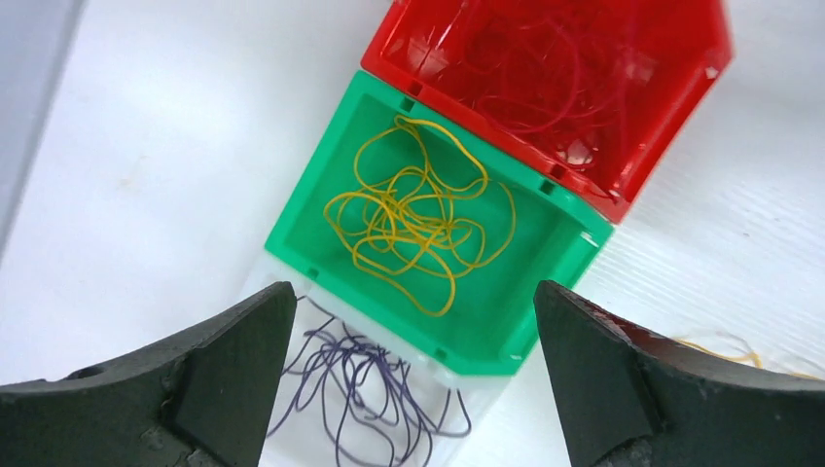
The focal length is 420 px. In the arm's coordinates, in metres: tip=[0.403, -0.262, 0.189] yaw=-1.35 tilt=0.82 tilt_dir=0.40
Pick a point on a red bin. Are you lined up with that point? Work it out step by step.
Red bin: pixel (574, 80)
Where the gripper would land, going straight down: (458, 242)
Gap right in the picture: about 0.081 m
Gap up in the picture: about 0.112 m
Picture right, in the arm's axes = (cos(yaw), sin(yaw)) = (cos(-1.35), sin(-1.35)) = (0.219, -0.976)
Picture up, in the arm's axes = (-sin(yaw), cos(yaw)) = (0.976, 0.219)
Move = gap right * picture right + gap up * picture up = 0.081 * (0.219, -0.976) + 0.112 * (0.976, 0.219) = (0.127, -0.055) m
New position = tip + move = (0.403, -0.262) + (0.127, -0.055) = (0.530, -0.317) m
Distance to move = sqrt(0.127^2 + (-0.055)^2) = 0.138 m
Lined up (within 0.02 m)? 0.138 >= 0.02, so no
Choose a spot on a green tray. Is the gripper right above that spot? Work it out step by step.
Green tray: pixel (480, 340)
Where the gripper would land, going straight down: (458, 242)
Gap right in the picture: about 0.018 m
Gap up in the picture: about -0.063 m
Picture right, in the arm's axes = (cos(yaw), sin(yaw)) = (cos(-1.35), sin(-1.35)) = (0.219, -0.976)
Picture up, in the arm's axes = (-sin(yaw), cos(yaw)) = (0.976, 0.219)
Move = gap right * picture right + gap up * picture up = 0.018 * (0.219, -0.976) + (-0.063) * (0.976, 0.219) = (-0.058, -0.031) m
New position = tip + move = (0.403, -0.262) + (-0.058, -0.031) = (0.345, -0.293) m
Distance to move = sqrt((-0.058)^2 + (-0.031)^2) = 0.066 m
Lined up (within 0.02 m)? 0.066 >= 0.02, so no
